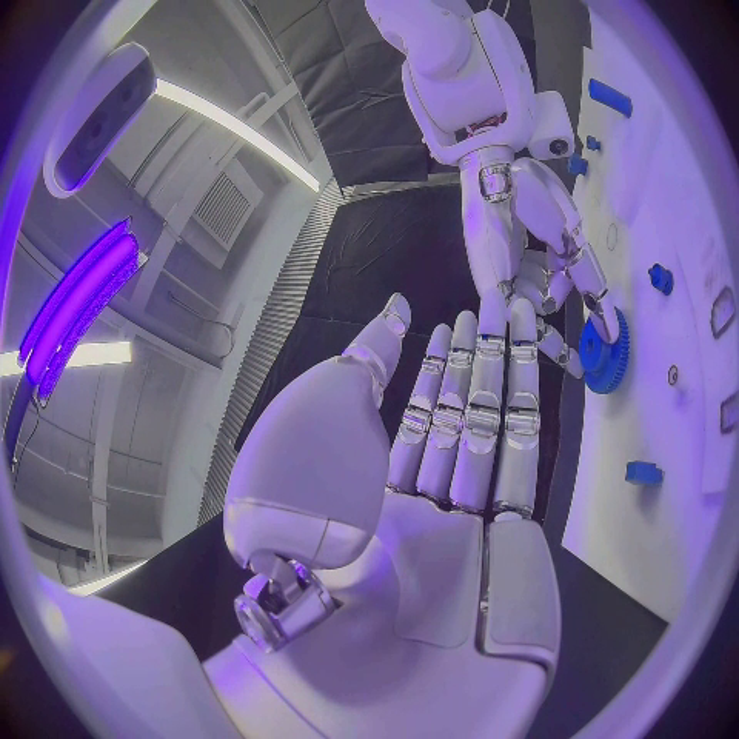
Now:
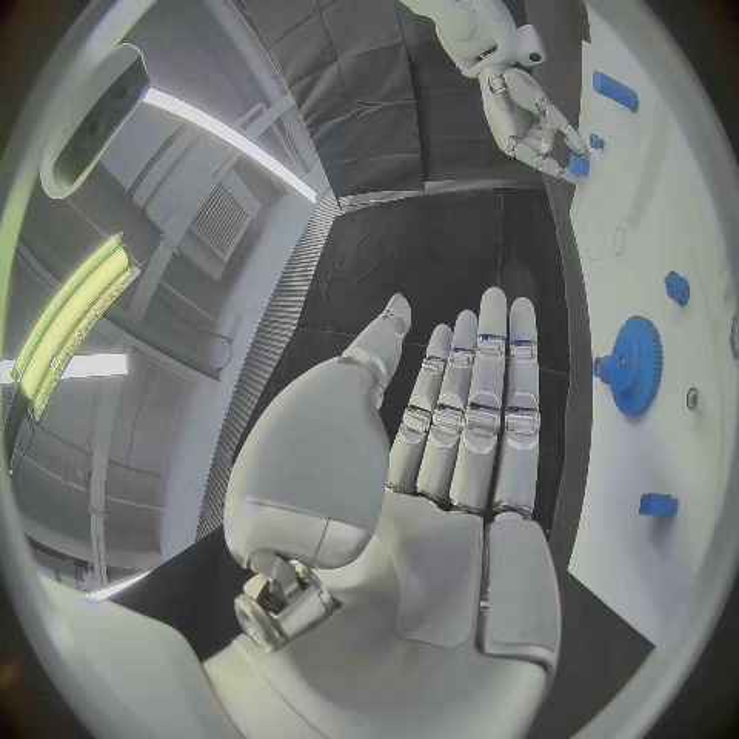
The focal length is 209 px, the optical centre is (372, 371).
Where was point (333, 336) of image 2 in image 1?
[335, 325]
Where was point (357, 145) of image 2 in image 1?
[362, 136]
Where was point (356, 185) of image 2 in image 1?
[360, 175]
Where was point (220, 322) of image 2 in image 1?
[223, 310]
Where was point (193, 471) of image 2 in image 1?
[195, 459]
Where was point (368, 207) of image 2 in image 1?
[371, 197]
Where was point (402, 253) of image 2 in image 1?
[405, 244]
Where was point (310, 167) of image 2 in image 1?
[313, 156]
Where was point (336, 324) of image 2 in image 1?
[338, 313]
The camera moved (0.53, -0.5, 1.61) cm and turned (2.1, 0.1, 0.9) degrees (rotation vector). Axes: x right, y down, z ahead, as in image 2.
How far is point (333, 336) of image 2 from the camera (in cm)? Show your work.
Same point in image 1: (335, 325)
Lens distortion: too large to triangulate
Depth by eye ≈ 101.0 cm
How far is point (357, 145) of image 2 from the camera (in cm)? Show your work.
Same point in image 1: (362, 136)
Lens distortion: too large to triangulate
Depth by eye ≈ 89.3 cm
